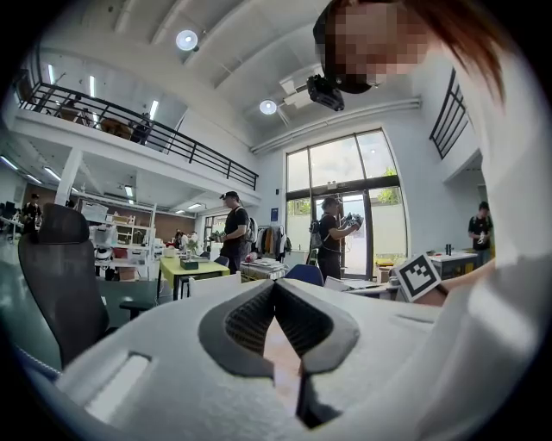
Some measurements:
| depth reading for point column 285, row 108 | 3.92 m. |
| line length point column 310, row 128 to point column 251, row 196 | 3.10 m. |
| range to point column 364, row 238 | 3.06 m. |
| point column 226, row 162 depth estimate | 4.00 m. |
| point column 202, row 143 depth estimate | 3.35 m. |
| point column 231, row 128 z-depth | 4.18 m. |
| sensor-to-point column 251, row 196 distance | 4.56 m. |
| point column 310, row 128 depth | 3.79 m. |
